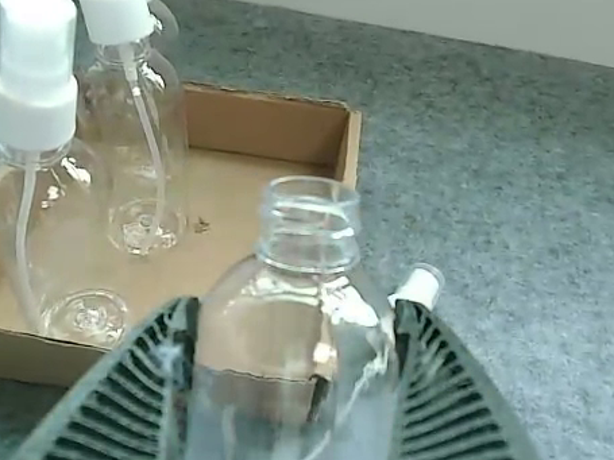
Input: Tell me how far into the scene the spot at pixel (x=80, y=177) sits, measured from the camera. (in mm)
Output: 196 mm.
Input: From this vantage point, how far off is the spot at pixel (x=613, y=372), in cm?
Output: Approximately 26.7 cm.
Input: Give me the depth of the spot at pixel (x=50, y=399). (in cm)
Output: I'd estimate 23.8 cm.
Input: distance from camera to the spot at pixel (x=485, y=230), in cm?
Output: The spot at pixel (x=485, y=230) sits about 31.8 cm away.
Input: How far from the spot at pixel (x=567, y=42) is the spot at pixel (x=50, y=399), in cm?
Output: Roughly 40.5 cm.
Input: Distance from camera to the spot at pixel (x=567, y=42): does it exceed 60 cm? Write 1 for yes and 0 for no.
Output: 0
